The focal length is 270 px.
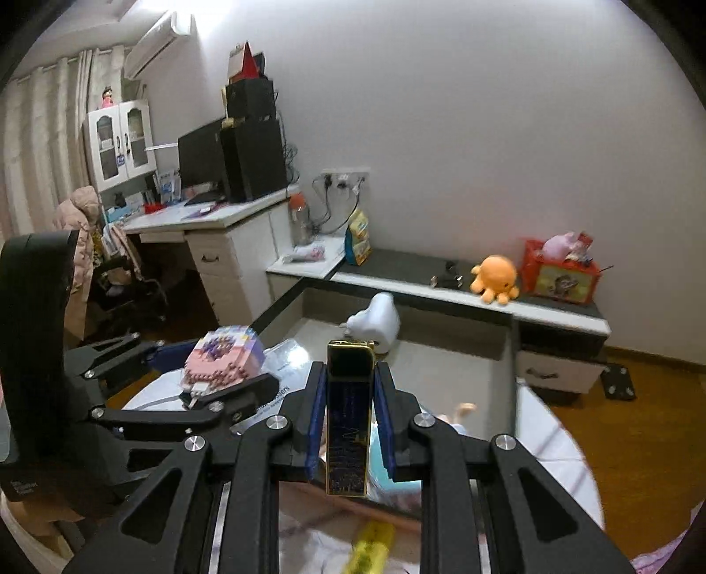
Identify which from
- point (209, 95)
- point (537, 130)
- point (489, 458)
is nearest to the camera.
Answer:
point (489, 458)

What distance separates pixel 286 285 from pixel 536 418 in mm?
1065

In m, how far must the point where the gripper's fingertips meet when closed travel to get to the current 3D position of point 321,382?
0.032

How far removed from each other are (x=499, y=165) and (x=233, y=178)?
1.113 meters

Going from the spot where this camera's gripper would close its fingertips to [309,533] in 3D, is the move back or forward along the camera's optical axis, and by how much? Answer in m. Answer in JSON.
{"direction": "forward", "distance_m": 0.022}

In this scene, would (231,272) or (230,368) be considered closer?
(230,368)

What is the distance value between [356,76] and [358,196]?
0.582 meters

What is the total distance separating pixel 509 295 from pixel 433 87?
34.37 inches

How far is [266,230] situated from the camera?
1.120m

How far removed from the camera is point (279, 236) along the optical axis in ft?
3.964

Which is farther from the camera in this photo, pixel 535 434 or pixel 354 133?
pixel 354 133

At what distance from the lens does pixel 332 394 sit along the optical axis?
10.2cm

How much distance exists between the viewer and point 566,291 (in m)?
0.815

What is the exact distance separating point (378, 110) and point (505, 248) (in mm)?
815

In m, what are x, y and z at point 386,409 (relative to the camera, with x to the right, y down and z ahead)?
(0.013, 0.035, 0.084)

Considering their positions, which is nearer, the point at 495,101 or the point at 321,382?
the point at 321,382

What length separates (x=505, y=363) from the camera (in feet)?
0.824

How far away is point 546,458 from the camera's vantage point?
6.61 inches

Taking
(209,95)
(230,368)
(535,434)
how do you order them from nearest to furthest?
(230,368) < (535,434) < (209,95)

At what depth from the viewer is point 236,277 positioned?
3.404 feet

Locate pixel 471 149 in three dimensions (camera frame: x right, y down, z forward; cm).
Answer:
(49.5, -61.6, 88.7)

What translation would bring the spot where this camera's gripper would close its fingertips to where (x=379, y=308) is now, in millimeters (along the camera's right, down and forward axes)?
(34, -30, 170)

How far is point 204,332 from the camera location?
4.994 ft

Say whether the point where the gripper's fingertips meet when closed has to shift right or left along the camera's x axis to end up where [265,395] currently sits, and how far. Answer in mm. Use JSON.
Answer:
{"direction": "left", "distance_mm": 46}

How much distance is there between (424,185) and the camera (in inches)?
41.68

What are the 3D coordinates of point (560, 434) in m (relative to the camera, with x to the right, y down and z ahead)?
(0.210, 0.130, 0.183)

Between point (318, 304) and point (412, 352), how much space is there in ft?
0.469
